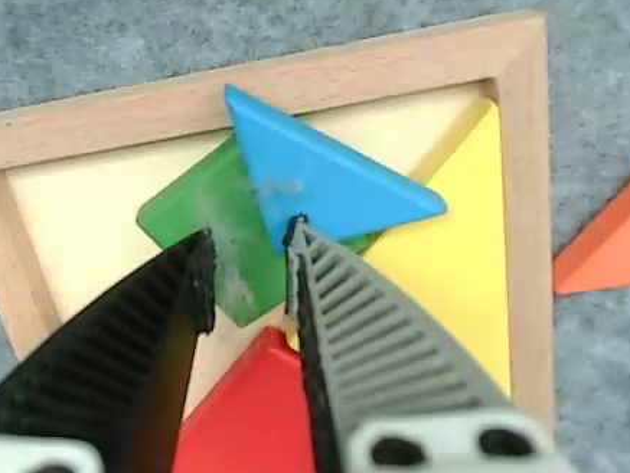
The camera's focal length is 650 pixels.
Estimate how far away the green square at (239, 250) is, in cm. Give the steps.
Physical size ≈ 3.5 cm
Endpoints: (182, 176), (279, 301)
Apparent size = √((279 − 182)² + (301 − 176)²) = 158 px
Depth = focal length × physical size / apparent size = 650 × 3.5 / 158 = 14.4 cm
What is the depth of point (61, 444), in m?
0.074
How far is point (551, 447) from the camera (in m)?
0.072
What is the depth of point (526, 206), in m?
0.133
